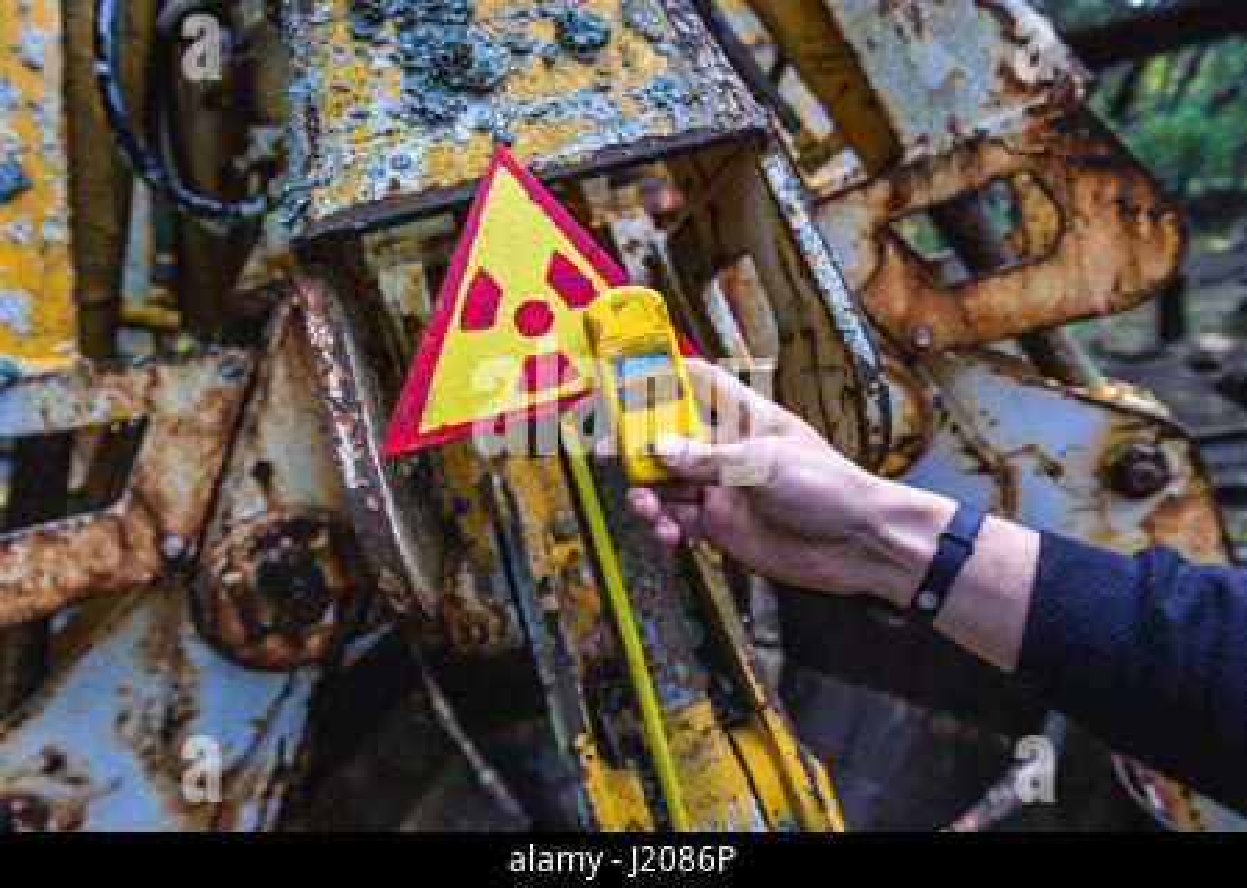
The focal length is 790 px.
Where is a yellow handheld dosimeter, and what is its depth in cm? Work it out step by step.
Position in the image: (640, 376)
Endpoints: (623, 287), (662, 478)
Size in pixels = sqrt((662 - 623)^2 + (478 - 287)^2) = 195 px
Physical size ≈ 10.7 cm
Depth = focal length * physical size / size in pixels = 790 * 10.7 / 195 = 43.3 cm
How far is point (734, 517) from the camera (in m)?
0.538
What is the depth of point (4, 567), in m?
0.544
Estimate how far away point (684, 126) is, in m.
0.430
